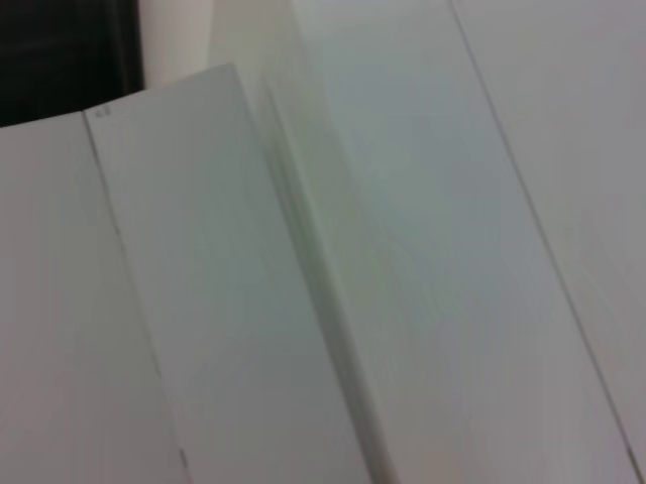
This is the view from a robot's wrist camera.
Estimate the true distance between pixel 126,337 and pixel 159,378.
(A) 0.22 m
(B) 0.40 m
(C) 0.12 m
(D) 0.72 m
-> (C)
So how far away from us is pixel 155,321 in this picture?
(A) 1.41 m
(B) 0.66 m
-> (A)
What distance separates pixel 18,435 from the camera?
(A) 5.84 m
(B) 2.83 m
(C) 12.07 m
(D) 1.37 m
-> (D)
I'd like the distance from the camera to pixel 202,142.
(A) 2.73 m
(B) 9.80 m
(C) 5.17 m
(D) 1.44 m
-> (D)
